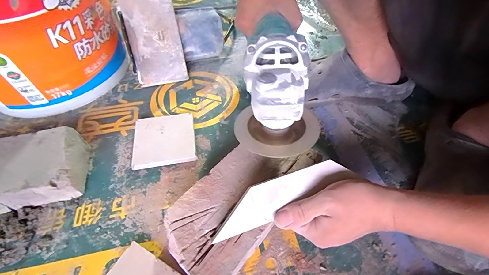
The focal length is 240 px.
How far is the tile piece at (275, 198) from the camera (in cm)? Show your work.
Opposite edges: (217, 232), (359, 176)
True size: about 17.1 cm
Size in the image = sqrt((359 - 217)^2 + (232 - 176)^2) = 153 px
Distance from the camera = focal length * true size / size in the image = 240 * 17.1 / 153 = 26.8 cm
